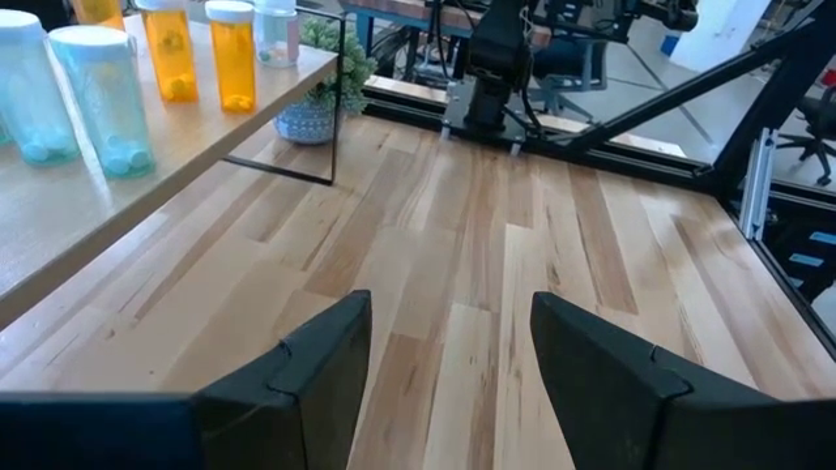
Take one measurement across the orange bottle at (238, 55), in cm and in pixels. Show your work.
Actual span ≈ 2.3 cm
Edge pixels: (215, 56), (254, 55)
Apparent span = √((254 − 215)² + (56 − 55)²) = 39 px
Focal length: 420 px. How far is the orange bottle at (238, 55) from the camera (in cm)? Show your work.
Distance from the camera = focal length × actual span / apparent span = 420 × 2.3 / 39 = 24.8 cm
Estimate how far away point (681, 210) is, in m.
0.578
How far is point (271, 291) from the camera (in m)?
0.351
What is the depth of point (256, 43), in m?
0.348
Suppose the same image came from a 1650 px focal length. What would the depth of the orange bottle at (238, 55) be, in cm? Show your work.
Distance from the camera = focal length × actual span / apparent span = 1650 × 2.3 / 39 = 97.3 cm
